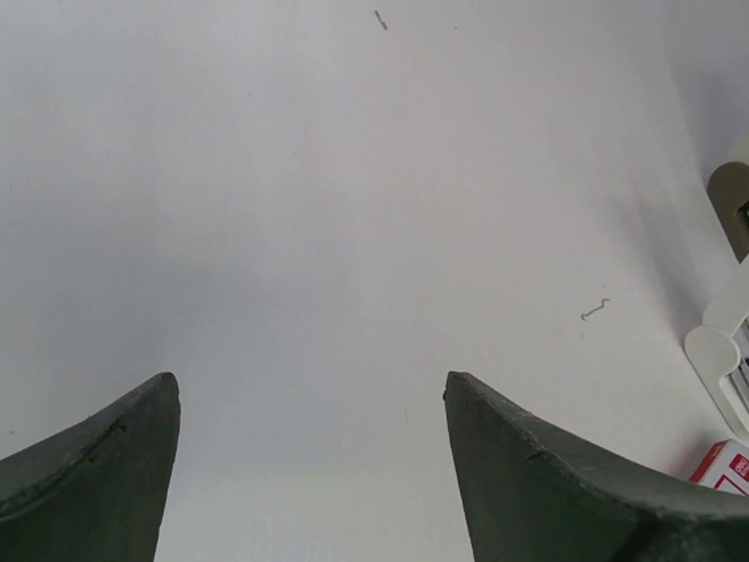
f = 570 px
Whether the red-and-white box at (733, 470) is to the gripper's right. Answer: Yep.
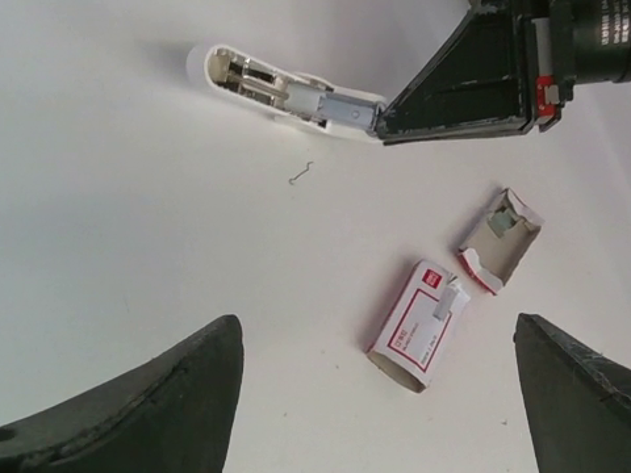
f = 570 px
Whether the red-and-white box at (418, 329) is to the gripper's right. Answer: Yep.
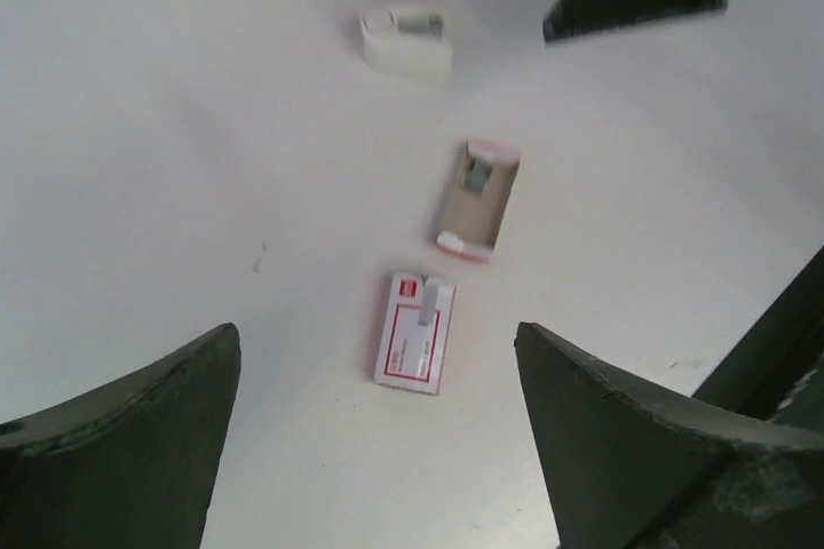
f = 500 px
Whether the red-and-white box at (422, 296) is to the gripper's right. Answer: Yep.
